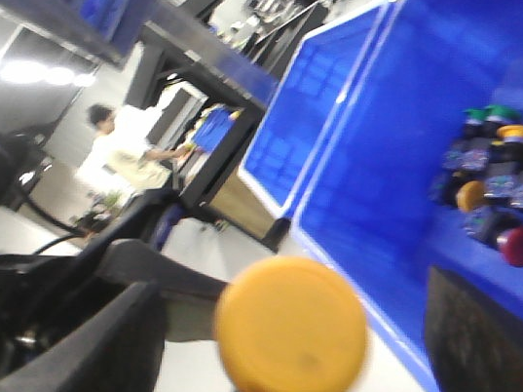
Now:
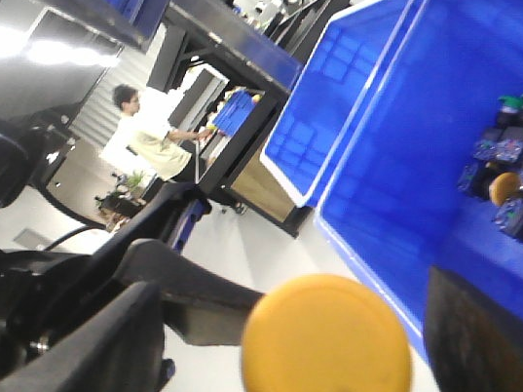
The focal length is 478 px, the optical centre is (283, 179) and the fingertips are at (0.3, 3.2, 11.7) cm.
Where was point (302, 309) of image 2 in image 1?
[270, 285]
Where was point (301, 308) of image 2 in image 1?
[270, 284]
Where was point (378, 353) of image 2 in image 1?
[338, 324]
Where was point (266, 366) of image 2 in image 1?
[238, 336]
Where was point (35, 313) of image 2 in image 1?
[21, 309]
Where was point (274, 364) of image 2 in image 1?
[245, 333]
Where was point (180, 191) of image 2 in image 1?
[159, 195]
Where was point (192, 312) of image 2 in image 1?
[173, 307]
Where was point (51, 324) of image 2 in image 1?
[36, 319]
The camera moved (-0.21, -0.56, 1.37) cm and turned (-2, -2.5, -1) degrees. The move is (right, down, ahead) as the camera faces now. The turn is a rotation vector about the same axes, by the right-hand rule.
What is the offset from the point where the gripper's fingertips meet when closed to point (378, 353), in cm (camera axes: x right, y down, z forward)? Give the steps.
In image 1: (338, 324)
Lens distortion: small
Corrected for the turn = (338, 324) rotated by (2, 2.5, 1) degrees = (356, 308)
Parallax in y = 308 - 353 = -45 px
Pixels from centre = 308 - 179 = 129 px
Depth = (focal length * move down - pixels from centre * move ahead) / parallax = (478 * (-0.56) - 129 * 1.37) / (-45) = (-267.68 - 176.73) / (-45) = -444.41 / (-45) = 9.9 cm
Right of the camera = (x - centre x) * depth / focal length = (378 - 283) * 9.9 / 478 = 2.0 cm
Down from the camera = (y - centre y) * depth / focal length = (353 - 179) * 9.9 / 478 = 3.6 cm
From the fingertips = (right, down, depth) - fingertips = (2.0, 3.6, 9.9) - (0.3, 3.2, 11.7) = (1.7, 0.4, -1.8) cm
Would the fingertips close on that exact spot? yes
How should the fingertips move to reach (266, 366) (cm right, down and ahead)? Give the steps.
In image 1: (238, 336)
Lens distortion: small
Corrected for the turn = (238, 336) rotated by (2, 2.5, 1) degrees = (257, 317)
Parallax in y = 317 - 366 = -49 px
Pixels from centre = 317 - 179 = 138 px
Depth = (focal length * move down - pixels from centre * move ahead) / parallax = (478 * (-0.56) - 138 * 1.37) / (-49) = (-267.68 - 189.06) / (-49) = -456.74 / (-49) = 9.3 cm
Right of the camera = (x - centre x) * depth / focal length = (266 - 283) * 9.3 / 478 = -0.3 cm
Down from the camera = (y - centre y) * depth / focal length = (366 - 179) * 9.3 / 478 = 3.6 cm
From the fingertips = (right, down, depth) - fingertips = (-0.3, 3.6, 9.3) - (0.3, 3.2, 11.7) = (-0.6, 0.4, -2.4) cm
Would the fingertips close on that exact spot? yes
